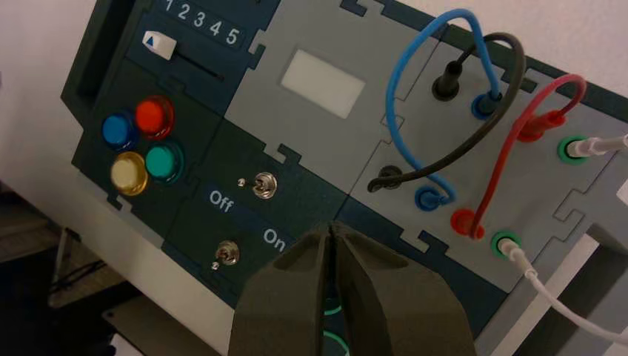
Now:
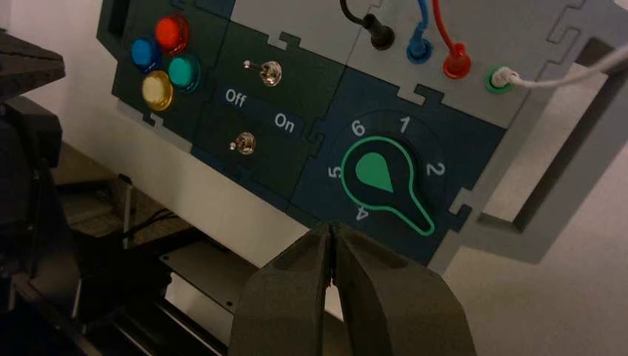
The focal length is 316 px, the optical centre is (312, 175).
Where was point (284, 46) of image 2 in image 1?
[282, 159]
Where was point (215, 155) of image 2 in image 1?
[190, 257]
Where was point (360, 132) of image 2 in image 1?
hidden
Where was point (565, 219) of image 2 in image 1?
out of view
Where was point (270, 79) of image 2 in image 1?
[264, 192]
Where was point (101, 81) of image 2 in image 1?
[57, 123]
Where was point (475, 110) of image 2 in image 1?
[479, 269]
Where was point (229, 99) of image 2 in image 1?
[214, 201]
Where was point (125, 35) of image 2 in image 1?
[98, 103]
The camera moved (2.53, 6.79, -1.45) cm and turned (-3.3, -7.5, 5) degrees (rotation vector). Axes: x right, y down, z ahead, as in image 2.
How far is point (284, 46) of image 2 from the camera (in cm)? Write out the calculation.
Same point in image 1: (282, 159)
Lens distortion: small
Corrected for the turn = (282, 159) rotated by (3.3, 7.5, -5) degrees = (321, 142)
Parallax in y = 142 - 46 = 96 px
Pixels from centre = 142 - 175 = -33 px
Depth = (focal length · move down - pixels from centre · move ahead) / parallax = (316 · 6.79 - (-33) · (-1.45)) / 96 = (2145.64 - 47.85) / 96 = 2097.79 / 96 = 21.9 cm
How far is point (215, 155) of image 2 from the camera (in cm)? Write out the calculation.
Same point in image 1: (190, 257)
Lens distortion: small
Corrected for the turn = (190, 257) rotated by (3.3, 7.5, -5) degrees = (243, 243)
Parallax in y = 243 - 155 = 88 px
Pixels from centre = 243 - 175 = 68 px
Depth = (focal length · move down - pixels from centre · move ahead) / parallax = (316 · 6.79 - 68 · (-1.45)) / 88 = (2145.64 - (-98.6)) / 88 = 2244.24 / 88 = 25.5 cm
